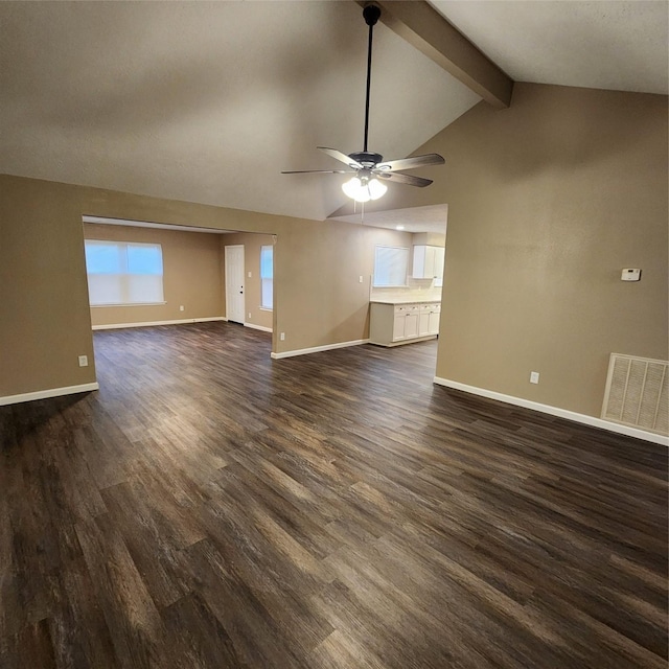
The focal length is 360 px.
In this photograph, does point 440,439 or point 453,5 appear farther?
point 440,439

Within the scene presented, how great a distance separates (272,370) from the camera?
5305mm

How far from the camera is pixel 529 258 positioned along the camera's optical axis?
13.1 feet

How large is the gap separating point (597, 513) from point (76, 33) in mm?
4661

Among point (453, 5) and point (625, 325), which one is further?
point (625, 325)

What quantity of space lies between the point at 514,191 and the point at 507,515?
334 centimetres

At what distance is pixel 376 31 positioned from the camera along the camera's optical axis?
303 cm

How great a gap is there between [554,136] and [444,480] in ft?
11.6

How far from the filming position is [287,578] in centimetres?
179

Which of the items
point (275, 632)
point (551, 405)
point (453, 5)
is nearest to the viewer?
point (275, 632)

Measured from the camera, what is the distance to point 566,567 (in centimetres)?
191

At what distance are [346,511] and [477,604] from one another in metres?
0.86

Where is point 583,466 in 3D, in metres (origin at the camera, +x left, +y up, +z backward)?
(-2.00, -1.06, -2.92)

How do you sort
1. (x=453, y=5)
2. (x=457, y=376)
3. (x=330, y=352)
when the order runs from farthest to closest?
(x=330, y=352) → (x=457, y=376) → (x=453, y=5)

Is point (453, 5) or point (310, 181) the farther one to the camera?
point (310, 181)

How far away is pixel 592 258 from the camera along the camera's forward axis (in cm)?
357

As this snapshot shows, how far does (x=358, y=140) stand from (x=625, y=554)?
4528mm

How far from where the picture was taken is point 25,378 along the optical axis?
12.8 feet

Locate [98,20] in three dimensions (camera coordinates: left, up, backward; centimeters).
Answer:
(153, 204, -236)

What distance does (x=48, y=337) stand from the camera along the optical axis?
3967mm

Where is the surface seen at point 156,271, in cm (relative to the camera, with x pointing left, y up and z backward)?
(422, 150, -859)

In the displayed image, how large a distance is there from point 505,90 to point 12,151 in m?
4.79

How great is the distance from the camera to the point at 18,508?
2.24 m
